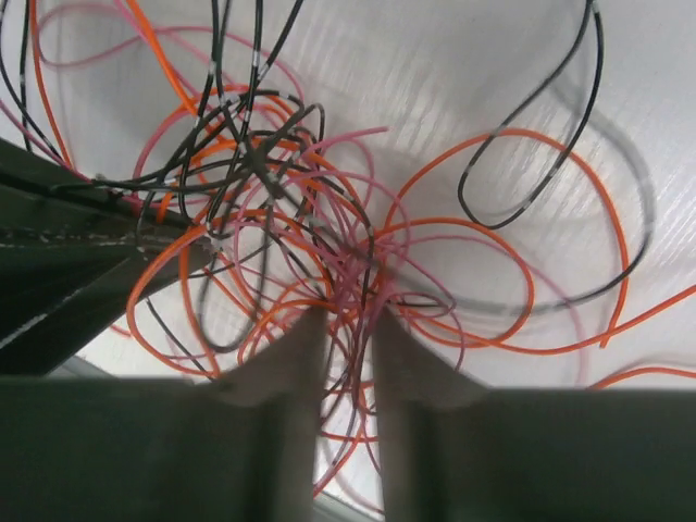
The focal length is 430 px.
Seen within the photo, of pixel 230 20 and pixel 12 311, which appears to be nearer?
pixel 12 311

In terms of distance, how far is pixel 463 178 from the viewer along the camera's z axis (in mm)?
145

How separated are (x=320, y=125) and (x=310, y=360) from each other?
83 millimetres

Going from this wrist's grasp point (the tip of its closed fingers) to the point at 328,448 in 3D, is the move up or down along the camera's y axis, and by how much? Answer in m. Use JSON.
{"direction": "down", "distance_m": 0.070}

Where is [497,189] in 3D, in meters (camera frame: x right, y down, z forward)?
(0.050, -0.026, 0.144)

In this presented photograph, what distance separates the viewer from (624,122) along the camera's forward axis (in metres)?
0.128

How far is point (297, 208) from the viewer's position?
0.159 meters

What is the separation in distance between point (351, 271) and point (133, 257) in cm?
7.5

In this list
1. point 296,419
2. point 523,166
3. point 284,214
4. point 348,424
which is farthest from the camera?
point 348,424

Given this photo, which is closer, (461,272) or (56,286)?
(56,286)

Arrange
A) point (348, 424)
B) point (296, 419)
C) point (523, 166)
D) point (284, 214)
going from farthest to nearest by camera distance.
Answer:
point (348, 424) → point (284, 214) → point (523, 166) → point (296, 419)

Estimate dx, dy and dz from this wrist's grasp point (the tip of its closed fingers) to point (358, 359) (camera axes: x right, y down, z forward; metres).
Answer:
(0.005, 0.020, 0.025)

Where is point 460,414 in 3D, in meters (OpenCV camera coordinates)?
(0.011, 0.014, 0.041)

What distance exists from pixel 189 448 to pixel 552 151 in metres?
0.136

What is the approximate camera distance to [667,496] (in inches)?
1.15

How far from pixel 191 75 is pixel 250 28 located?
0.095ft

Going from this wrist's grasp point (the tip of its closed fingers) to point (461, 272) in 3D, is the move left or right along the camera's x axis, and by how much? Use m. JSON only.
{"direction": "right", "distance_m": 0.043}

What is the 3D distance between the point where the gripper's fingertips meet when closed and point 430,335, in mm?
39

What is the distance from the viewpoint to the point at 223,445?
1.87 inches

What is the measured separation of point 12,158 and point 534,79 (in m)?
0.144

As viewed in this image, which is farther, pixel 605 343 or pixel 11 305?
pixel 605 343

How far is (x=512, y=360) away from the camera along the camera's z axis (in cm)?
16.3

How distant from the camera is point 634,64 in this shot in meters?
0.123

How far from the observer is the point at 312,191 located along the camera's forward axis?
0.160m

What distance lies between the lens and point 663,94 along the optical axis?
0.123 metres

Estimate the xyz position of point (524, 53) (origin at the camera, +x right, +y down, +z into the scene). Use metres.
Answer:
(0.054, -0.065, 0.129)

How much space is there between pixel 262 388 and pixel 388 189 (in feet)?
0.316
